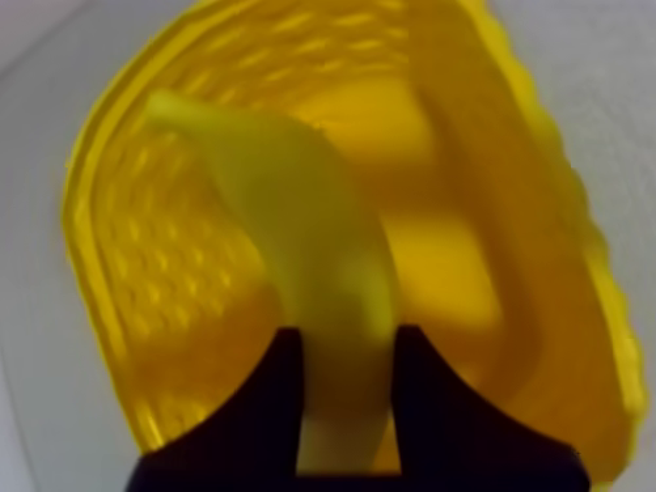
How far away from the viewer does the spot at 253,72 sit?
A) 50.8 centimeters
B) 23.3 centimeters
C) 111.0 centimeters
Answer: B) 23.3 centimeters
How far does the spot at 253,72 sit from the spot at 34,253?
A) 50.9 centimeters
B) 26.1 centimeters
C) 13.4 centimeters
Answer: B) 26.1 centimeters
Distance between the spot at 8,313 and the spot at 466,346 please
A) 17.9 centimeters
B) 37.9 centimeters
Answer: B) 37.9 centimeters
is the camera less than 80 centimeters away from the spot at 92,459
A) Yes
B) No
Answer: A) Yes
